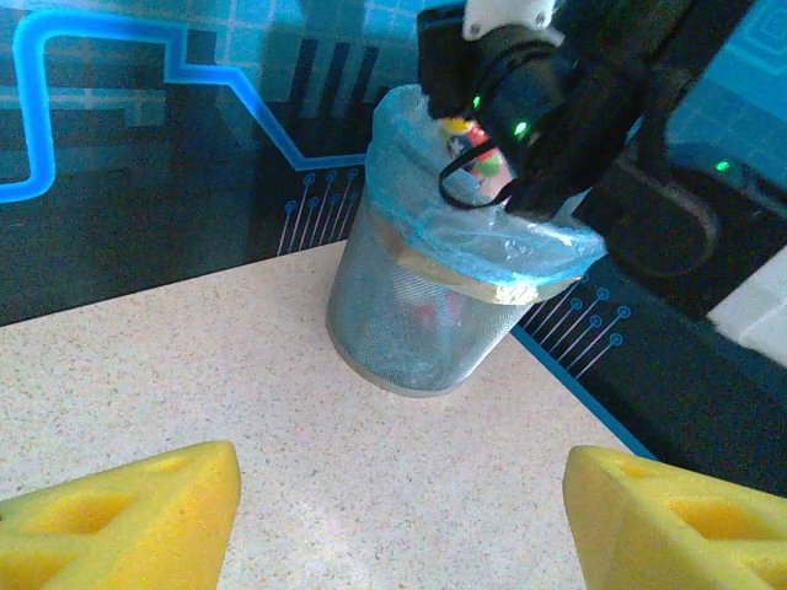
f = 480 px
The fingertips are 0.362 m off the table.
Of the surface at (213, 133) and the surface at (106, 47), the surface at (213, 133) is lower.
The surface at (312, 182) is 0.119 m above the table.
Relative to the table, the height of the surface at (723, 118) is 0.381 m.
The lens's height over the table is 0.444 m.
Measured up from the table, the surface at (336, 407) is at 0.000 m.
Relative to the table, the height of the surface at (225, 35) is 0.288 m.
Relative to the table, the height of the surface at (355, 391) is 0.000 m.
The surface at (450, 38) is 0.383 m above the table.
